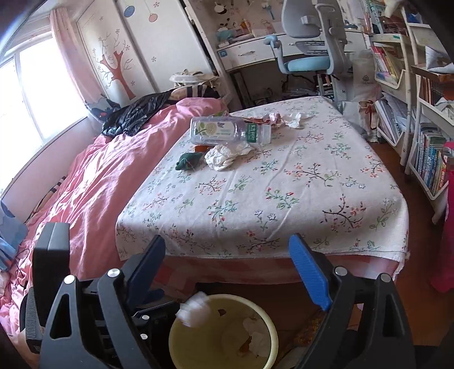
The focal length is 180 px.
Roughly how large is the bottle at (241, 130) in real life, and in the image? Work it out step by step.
Physical size ≈ 16.1 cm
Edges: (189, 129), (271, 132)
Size in the image = √((271 − 189)² + (132 − 129)²) = 82 px
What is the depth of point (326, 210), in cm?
17.4
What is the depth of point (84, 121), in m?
1.183
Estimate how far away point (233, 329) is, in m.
0.415
